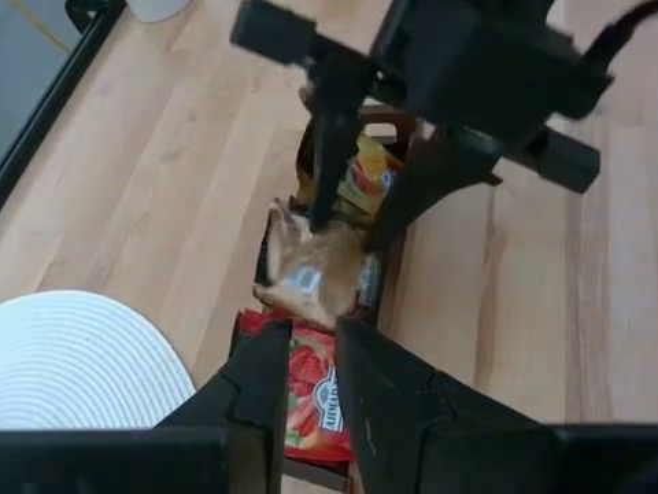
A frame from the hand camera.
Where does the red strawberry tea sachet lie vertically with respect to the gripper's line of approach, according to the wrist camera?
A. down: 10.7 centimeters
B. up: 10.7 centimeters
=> A
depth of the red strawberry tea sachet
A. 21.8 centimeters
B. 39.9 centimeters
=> A
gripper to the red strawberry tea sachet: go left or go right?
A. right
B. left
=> A
